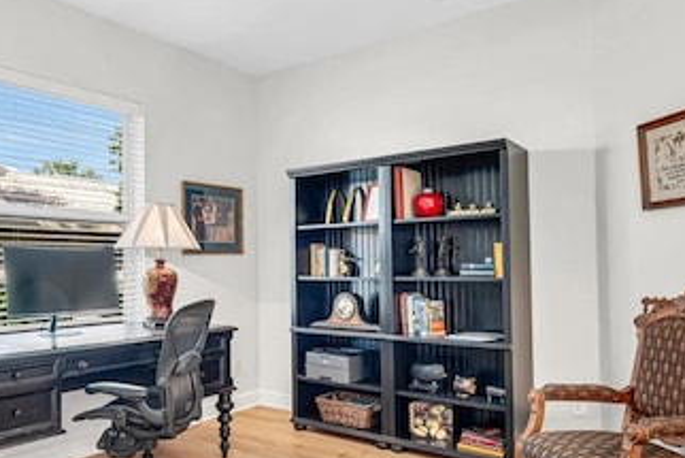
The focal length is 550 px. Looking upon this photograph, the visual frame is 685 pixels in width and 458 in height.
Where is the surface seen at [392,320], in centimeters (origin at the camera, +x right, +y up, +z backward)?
(30, -60, -354)

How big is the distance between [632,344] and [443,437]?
1.17m

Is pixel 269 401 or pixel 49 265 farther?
pixel 269 401

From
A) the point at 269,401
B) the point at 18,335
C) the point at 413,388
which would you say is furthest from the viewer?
the point at 269,401

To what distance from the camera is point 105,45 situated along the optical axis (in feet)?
11.8

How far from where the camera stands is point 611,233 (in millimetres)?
3192

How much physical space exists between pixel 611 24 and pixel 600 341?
1.73 metres

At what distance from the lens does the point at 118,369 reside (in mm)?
2968

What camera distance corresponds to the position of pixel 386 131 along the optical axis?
13.6ft

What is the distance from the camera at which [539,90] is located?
11.7 ft

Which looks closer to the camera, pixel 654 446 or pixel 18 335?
pixel 654 446

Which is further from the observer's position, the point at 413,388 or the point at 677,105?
the point at 413,388

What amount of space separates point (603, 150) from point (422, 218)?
104 cm

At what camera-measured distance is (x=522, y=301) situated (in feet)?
10.8

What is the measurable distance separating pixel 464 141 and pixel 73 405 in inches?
117

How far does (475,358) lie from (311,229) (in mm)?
1402

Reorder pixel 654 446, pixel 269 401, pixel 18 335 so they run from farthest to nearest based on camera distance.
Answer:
pixel 269 401 → pixel 18 335 → pixel 654 446

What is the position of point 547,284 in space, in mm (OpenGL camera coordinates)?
(1207, -352, -3428)

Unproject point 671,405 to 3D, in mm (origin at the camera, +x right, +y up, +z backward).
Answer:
(1402, -776, -2468)

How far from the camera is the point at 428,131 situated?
396cm

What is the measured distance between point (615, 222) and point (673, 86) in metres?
0.71

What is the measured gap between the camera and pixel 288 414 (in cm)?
422

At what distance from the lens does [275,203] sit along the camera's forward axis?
461 cm
